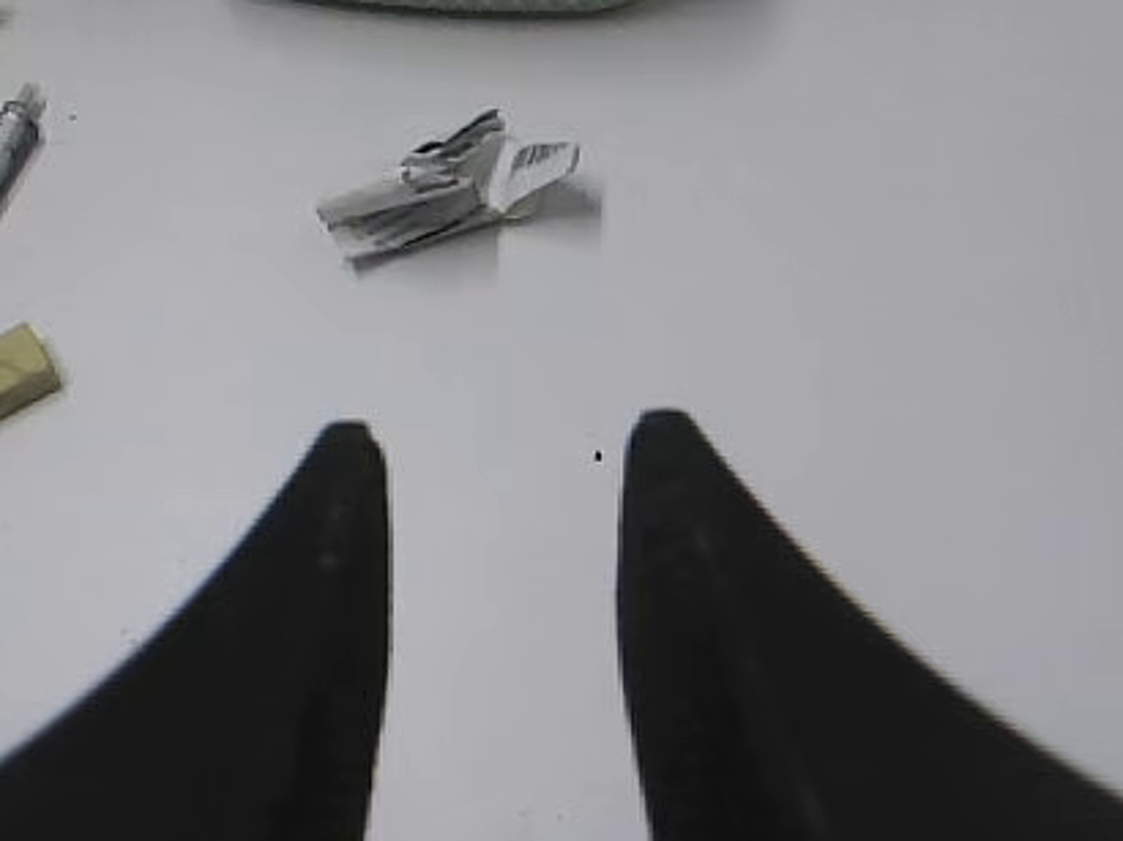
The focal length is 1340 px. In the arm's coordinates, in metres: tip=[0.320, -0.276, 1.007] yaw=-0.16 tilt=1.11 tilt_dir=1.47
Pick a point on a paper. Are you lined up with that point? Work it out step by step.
Paper: pixel (444, 184)
Going straight down, the gripper lands: below the picture
Offset right in the picture ~ -0.037 m
Offset up in the picture ~ 0.214 m
Picture right, in the arm's axes = (cos(yaw), sin(yaw)) = (cos(-0.16), sin(-0.16)) = (0.987, -0.159)
Picture up, in the arm's axes = (-sin(yaw), cos(yaw)) = (0.159, 0.987)
Move = offset right * picture right + offset up * picture up = -0.037 * (0.987, -0.159) + 0.214 * (0.159, 0.987) = (-0.002, 0.217) m
New position = tip + move = (0.320, -0.276) + (-0.002, 0.217) = (0.318, -0.059) m
Distance to move = sqrt((-0.002)**2 + 0.217**2) = 0.217 m
Lined up (within 0.02 m)? 0.217 >= 0.02, so no
